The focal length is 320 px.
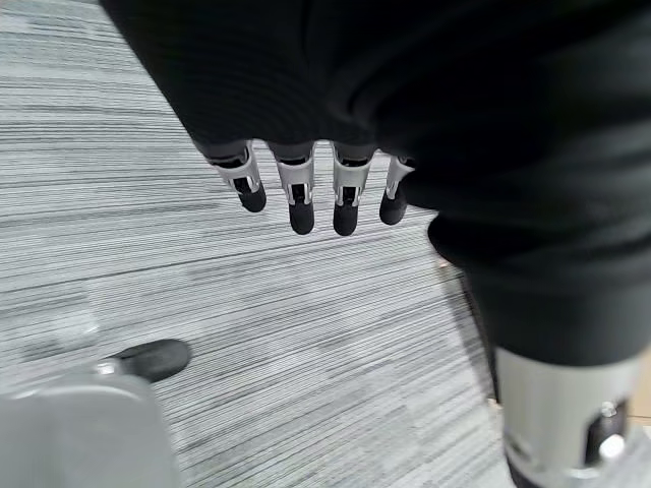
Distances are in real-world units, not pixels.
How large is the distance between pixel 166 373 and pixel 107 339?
99 mm

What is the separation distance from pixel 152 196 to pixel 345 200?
47.3 centimetres

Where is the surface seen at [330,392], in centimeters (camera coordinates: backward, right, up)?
(-60.6, -0.6, -25.0)

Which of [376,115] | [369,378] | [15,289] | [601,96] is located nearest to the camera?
[601,96]

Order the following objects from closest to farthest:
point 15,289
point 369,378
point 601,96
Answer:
point 601,96
point 15,289
point 369,378

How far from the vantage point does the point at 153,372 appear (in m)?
0.489

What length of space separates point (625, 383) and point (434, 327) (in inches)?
28.62

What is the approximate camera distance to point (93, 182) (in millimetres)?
500

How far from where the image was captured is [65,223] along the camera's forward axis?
0.478 m

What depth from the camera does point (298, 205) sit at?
172 mm

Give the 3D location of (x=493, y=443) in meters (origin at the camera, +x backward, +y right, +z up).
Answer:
(-0.773, 0.390, -0.442)

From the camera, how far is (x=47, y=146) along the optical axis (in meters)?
0.483

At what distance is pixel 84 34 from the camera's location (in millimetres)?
524

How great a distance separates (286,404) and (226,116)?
0.570 meters

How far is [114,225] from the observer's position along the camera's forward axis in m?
0.502

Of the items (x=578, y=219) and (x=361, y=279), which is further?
(x=361, y=279)

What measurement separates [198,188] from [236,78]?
1.796ft

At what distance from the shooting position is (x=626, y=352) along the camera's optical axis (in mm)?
57

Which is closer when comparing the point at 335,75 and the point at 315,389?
the point at 335,75

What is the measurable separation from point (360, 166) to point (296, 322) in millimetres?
488

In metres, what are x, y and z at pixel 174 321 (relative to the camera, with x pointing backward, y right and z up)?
(-0.516, -0.257, -0.097)

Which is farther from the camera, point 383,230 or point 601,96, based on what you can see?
point 383,230

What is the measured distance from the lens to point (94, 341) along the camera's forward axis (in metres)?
0.468
